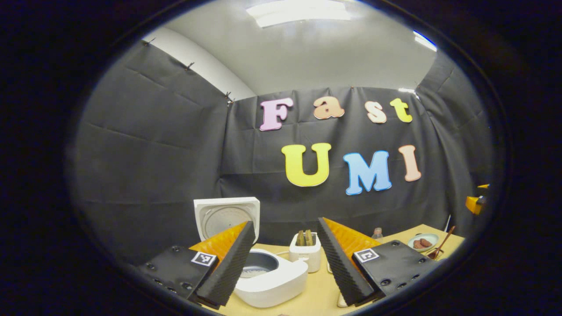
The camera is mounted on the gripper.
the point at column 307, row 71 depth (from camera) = 223 cm
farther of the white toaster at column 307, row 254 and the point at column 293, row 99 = The point at column 293, row 99
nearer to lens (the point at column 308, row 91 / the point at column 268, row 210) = The point at column 268, row 210
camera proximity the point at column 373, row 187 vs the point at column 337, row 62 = The point at column 373, row 187
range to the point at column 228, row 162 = 113 cm
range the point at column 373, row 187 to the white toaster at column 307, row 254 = 67 cm
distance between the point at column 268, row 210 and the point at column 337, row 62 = 279 cm
